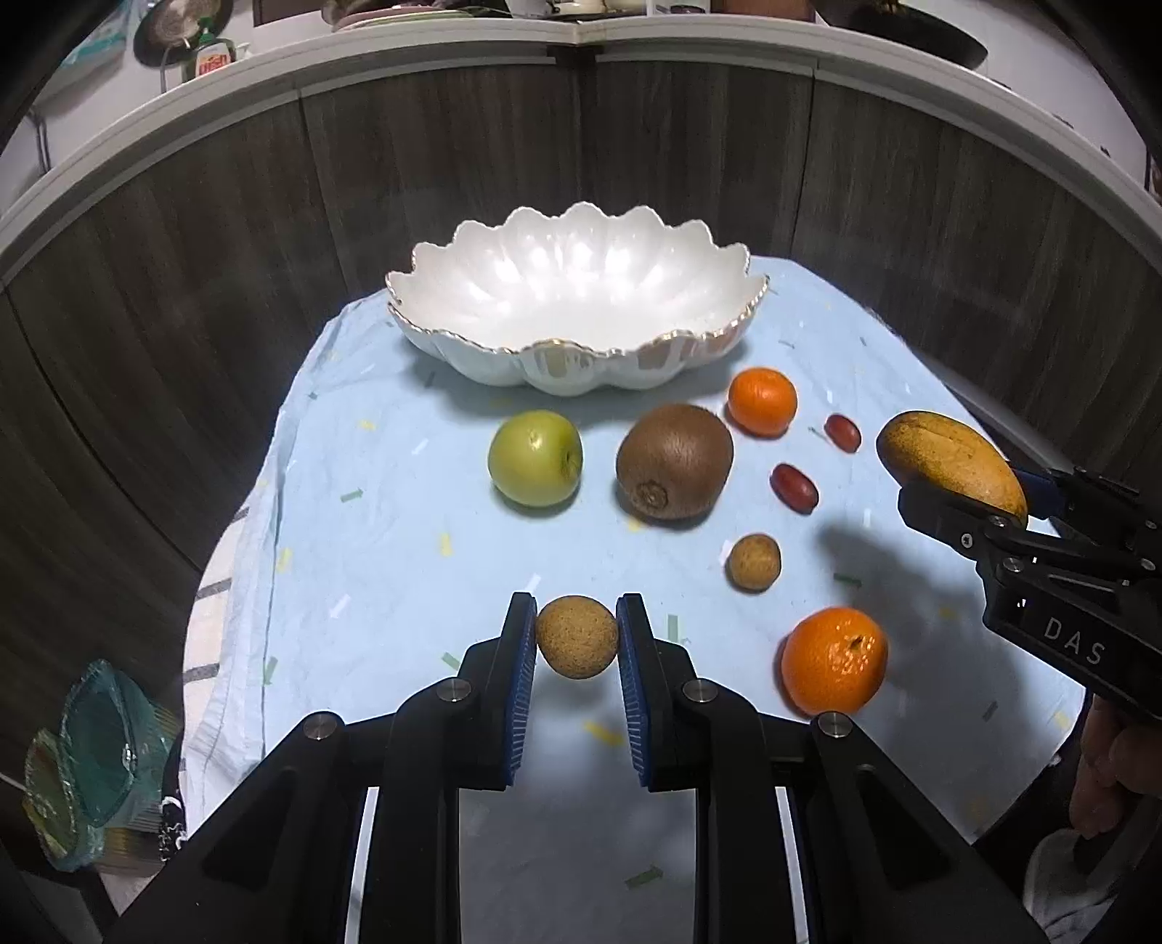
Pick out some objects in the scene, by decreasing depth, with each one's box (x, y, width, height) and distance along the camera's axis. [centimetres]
1. white scalloped bowl: [387, 203, 381, 193], 37.6 cm
2. red date: [824, 414, 37, 40], 25.1 cm
3. red date: [770, 463, 49, 52], 22.2 cm
4. brown kiwi: [616, 404, 118, 116], 19.6 cm

